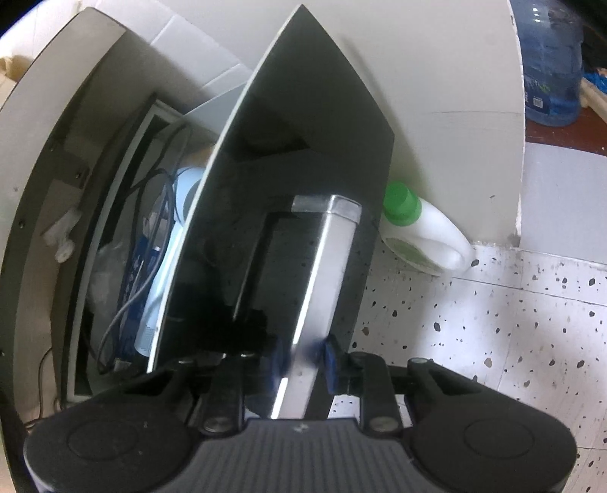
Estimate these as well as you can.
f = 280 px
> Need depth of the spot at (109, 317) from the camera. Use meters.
0.324 meters, roughly.
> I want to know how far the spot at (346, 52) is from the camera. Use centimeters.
Its depth is about 20.4 centimeters.
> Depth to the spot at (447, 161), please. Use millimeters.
I'd estimate 323 millimeters.
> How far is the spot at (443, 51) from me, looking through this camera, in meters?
The depth is 0.163 meters.
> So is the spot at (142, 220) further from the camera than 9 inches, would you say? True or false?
true
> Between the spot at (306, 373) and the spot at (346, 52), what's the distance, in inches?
Straight line: 10.7 inches.
